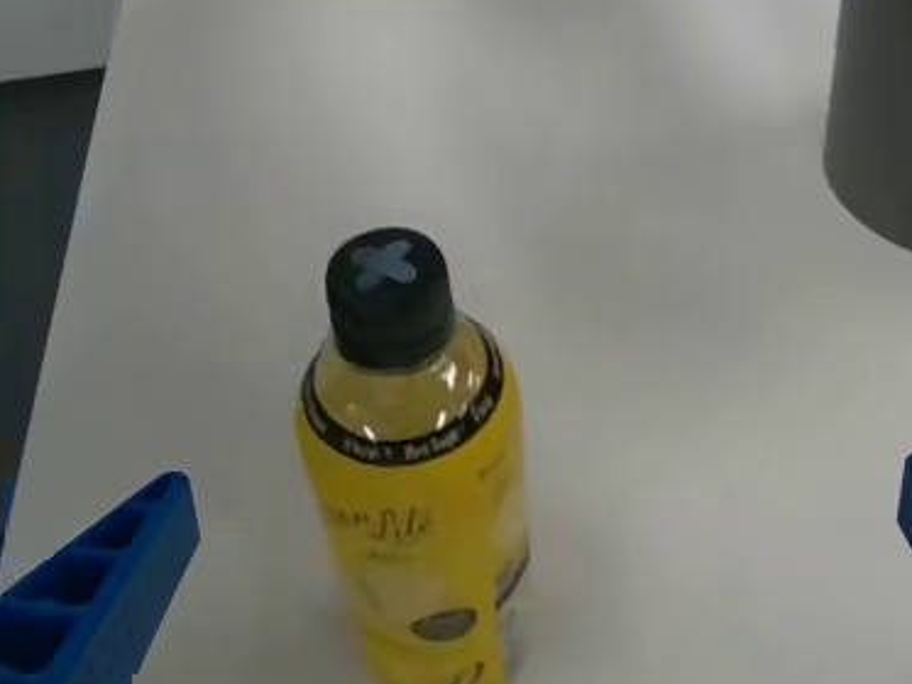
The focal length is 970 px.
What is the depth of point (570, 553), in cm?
39.8
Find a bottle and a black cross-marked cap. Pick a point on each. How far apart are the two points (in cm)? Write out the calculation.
Bottle: pixel (409, 436), depth ≈ 24.4 cm
Black cross-marked cap: pixel (385, 294), depth ≈ 22.7 cm
Gap in the image plane ≈ 3.8 cm
Depth gap = 24.4 - 22.7 = 1.7 cm
Straight-line distance = sqrt(gap in the image plane^2 + depth gap^2) = sqrt(3.8^2 + 1.7^2) = 4.2 cm
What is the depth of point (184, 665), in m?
0.358
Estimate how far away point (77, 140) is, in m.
1.865
